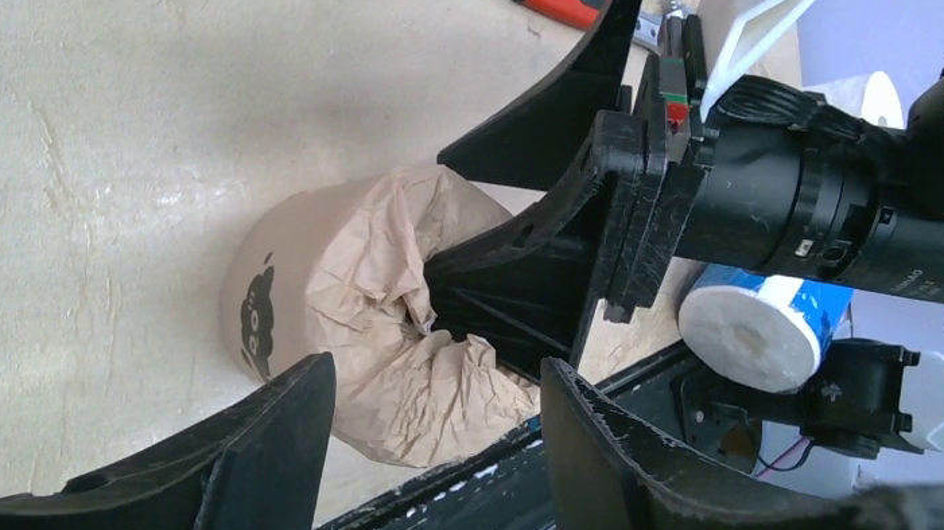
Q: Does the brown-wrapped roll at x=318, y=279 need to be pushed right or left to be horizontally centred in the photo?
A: right
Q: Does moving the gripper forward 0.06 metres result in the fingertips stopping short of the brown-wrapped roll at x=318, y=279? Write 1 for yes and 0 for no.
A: 0
